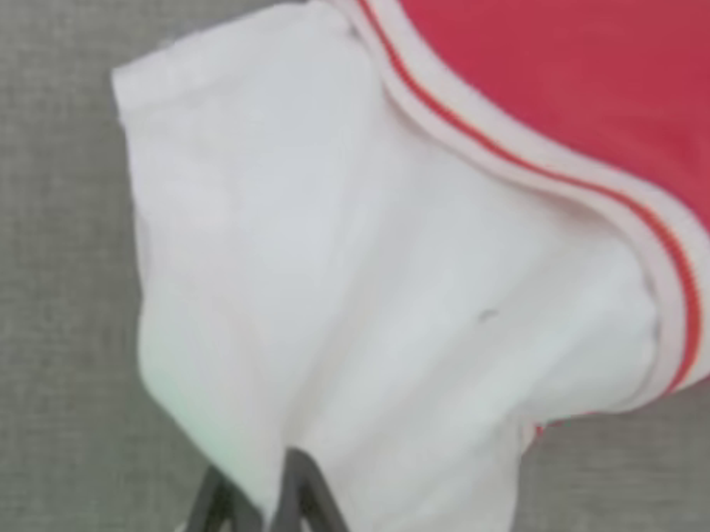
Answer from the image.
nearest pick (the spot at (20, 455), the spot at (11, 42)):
The spot at (20, 455)
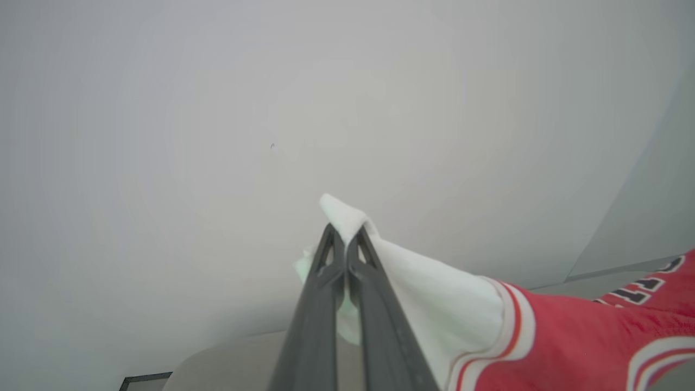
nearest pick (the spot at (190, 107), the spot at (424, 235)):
The spot at (190, 107)
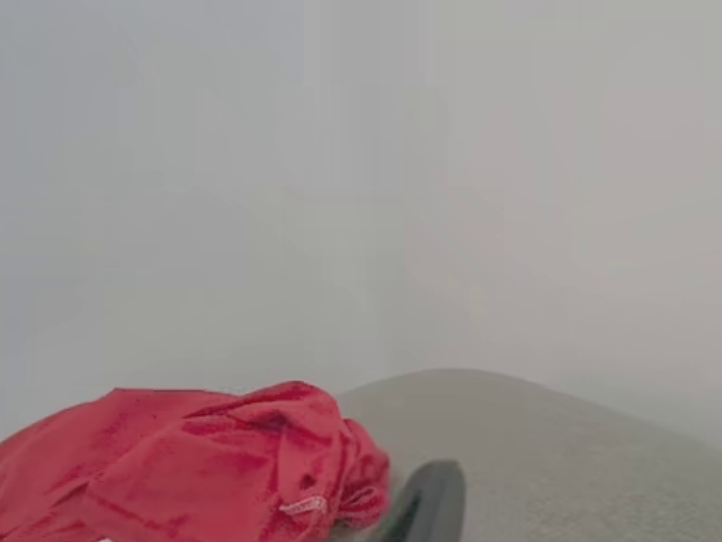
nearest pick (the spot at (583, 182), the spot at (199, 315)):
The spot at (583, 182)
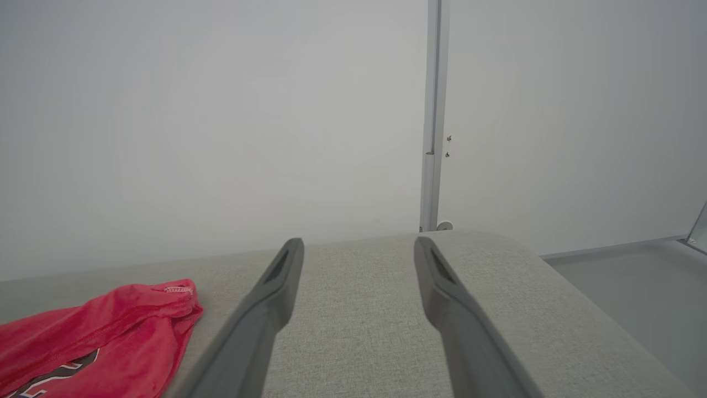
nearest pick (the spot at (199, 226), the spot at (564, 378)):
The spot at (564, 378)
